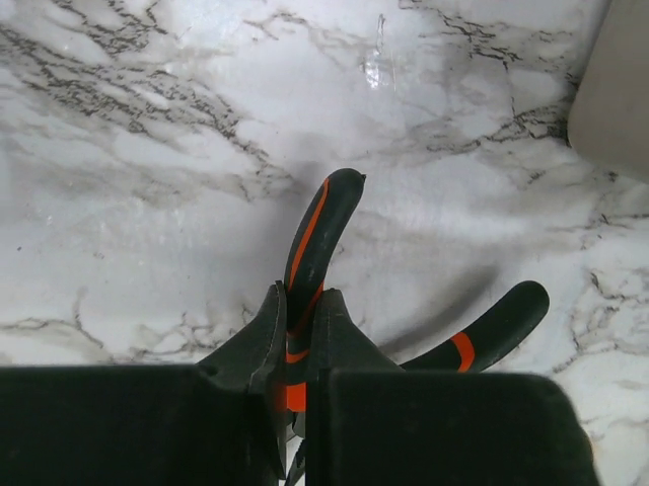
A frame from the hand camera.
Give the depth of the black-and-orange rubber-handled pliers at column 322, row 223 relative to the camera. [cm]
Its depth is about 12.4 centimeters.
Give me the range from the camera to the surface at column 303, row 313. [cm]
Estimated at 13.1 centimeters.
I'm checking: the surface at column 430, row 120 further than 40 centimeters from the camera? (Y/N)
N
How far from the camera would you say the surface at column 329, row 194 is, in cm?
The camera is 12.2 centimeters from the surface at column 329, row 194.
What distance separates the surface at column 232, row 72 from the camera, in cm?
It's roughly 13.2 centimeters from the lens.
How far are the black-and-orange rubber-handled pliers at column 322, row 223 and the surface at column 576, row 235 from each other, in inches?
About 4.7 inches, straight-line.
